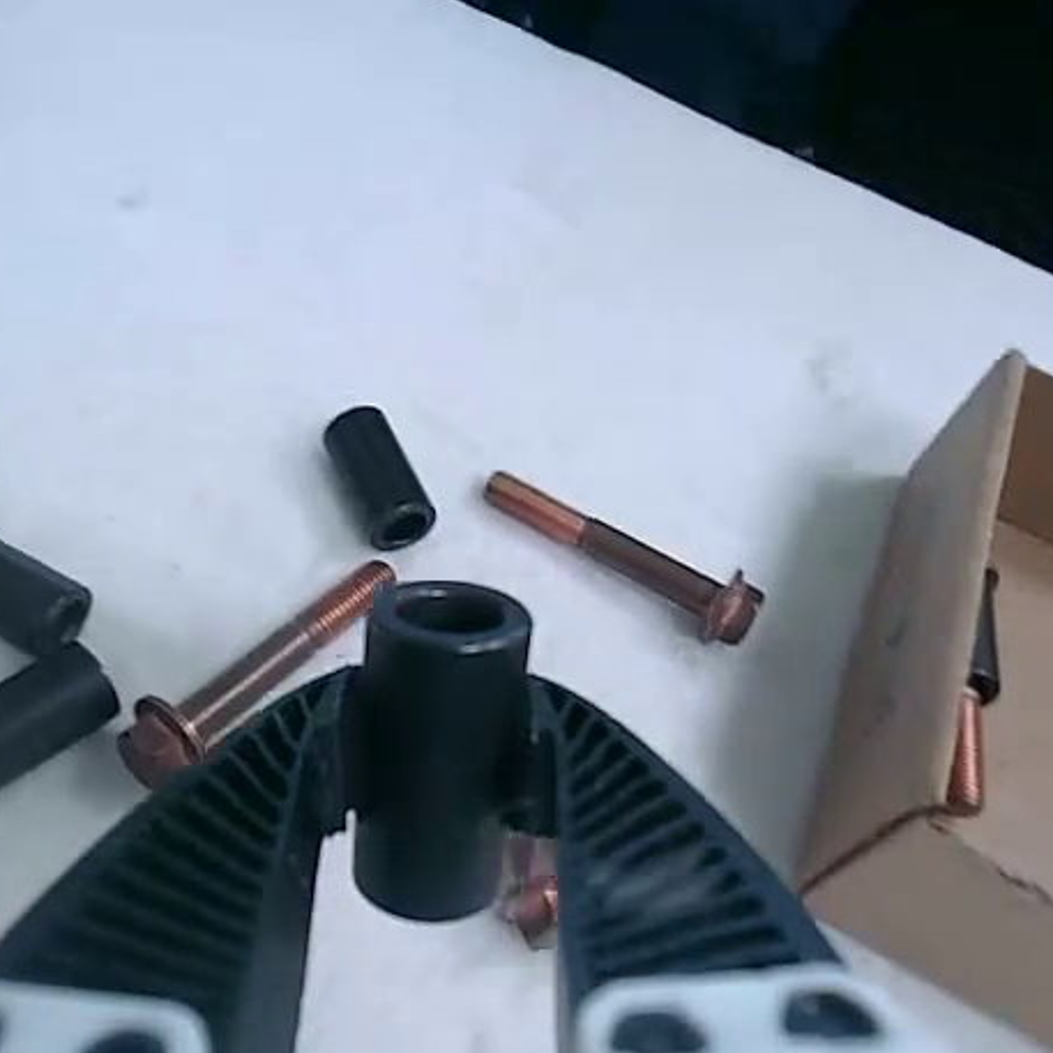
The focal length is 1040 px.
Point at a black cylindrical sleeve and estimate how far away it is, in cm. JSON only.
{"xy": [441, 798], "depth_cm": 12.3}
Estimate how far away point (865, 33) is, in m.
0.548
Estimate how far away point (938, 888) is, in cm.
19.7
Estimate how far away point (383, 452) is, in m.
0.255
